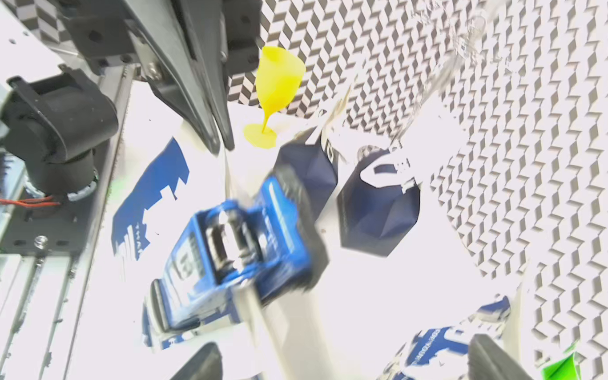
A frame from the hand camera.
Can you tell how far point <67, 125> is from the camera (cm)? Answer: 31.9 centimetres
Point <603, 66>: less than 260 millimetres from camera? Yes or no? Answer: No
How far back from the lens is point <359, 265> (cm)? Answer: 56.1 centimetres
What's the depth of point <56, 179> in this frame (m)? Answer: 0.372 metres
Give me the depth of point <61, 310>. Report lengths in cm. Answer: 33.5 centimetres
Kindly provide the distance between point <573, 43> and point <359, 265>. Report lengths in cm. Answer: 55.7 centimetres
